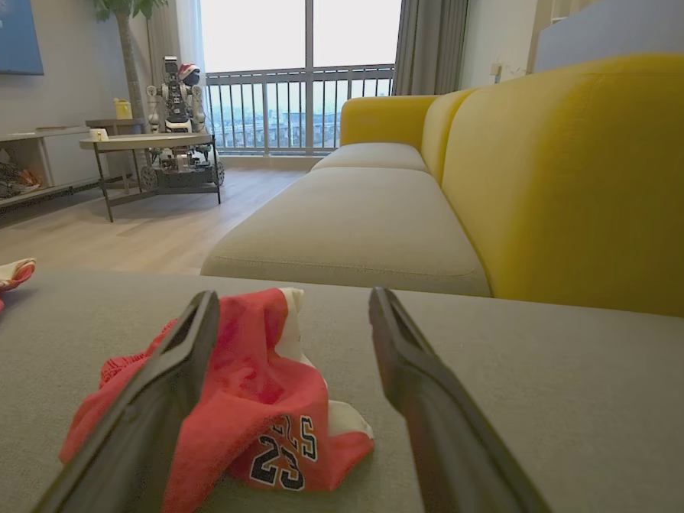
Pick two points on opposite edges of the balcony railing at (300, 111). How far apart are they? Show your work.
Actual size ≈ 86.5 cm
Opposite edges: (298, 68), (302, 154)
Size in the image = √((302 − 298)² + (154 − 68)²) = 86 px
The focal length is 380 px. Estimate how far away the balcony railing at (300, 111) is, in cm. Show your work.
Distance from the camera = focal length × actual size / size in the image = 380 × 86.5 / 86 = 382.2 cm
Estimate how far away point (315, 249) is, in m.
0.737
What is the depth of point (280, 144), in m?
4.196
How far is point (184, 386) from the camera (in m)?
0.083
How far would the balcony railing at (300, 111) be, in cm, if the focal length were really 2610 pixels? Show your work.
Distance from the camera = focal length × actual size / size in the image = 2610 × 86.5 / 86 = 2625.2 cm
